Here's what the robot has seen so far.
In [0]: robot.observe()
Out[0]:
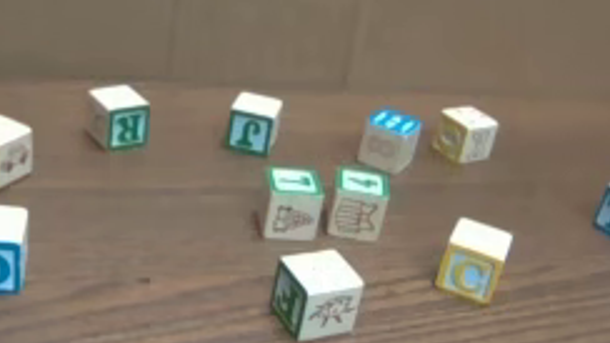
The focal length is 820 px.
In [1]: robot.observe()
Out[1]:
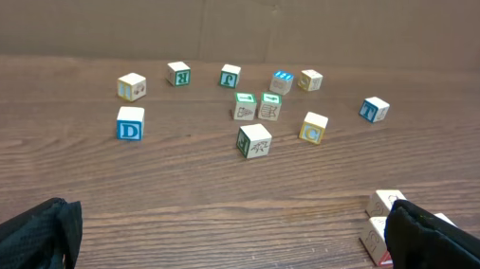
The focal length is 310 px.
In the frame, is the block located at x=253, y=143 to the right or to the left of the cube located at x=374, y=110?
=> Left
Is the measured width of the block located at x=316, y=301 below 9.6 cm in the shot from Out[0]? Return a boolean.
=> True
